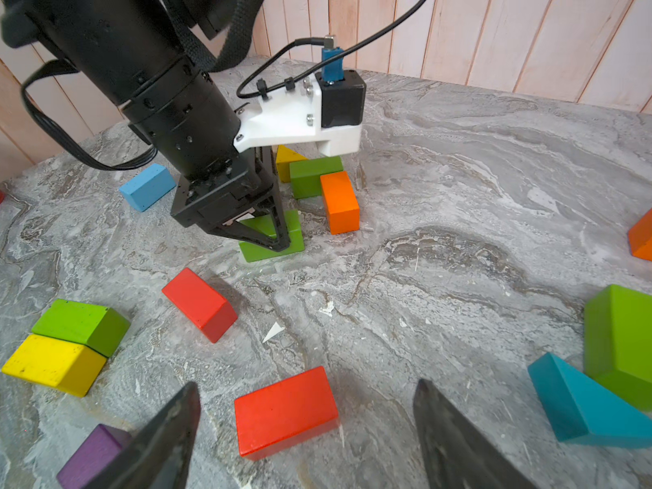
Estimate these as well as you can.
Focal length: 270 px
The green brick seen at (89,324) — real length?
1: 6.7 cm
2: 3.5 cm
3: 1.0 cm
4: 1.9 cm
1
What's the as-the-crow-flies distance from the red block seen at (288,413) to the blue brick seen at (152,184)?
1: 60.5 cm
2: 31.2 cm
2
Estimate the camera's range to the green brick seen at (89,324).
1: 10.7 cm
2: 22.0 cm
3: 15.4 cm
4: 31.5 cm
2
